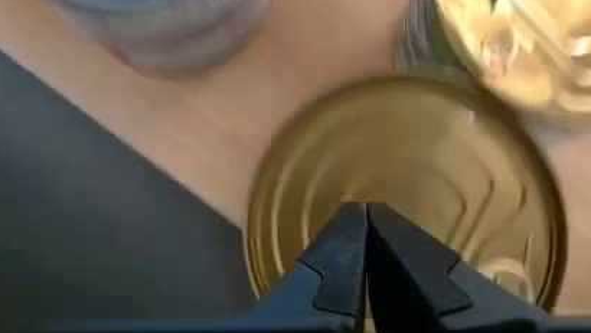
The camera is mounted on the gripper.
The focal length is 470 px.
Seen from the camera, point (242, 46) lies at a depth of 20 cm.
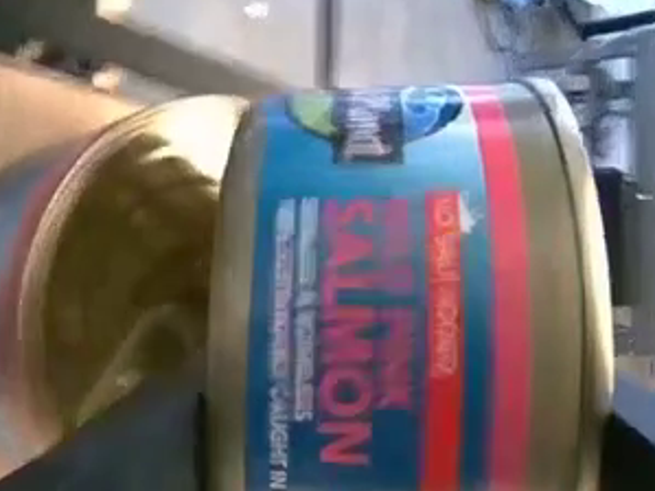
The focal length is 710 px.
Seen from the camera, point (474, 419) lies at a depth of 8 cm.
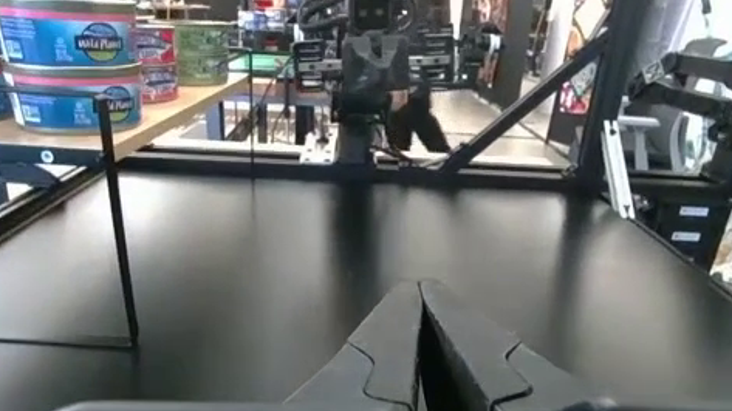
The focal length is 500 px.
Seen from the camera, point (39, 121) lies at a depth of 33 cm.
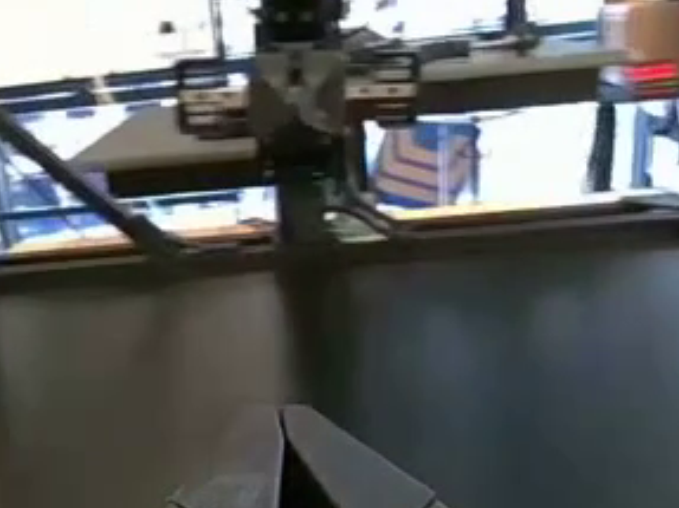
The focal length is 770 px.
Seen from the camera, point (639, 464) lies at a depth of 42 cm.
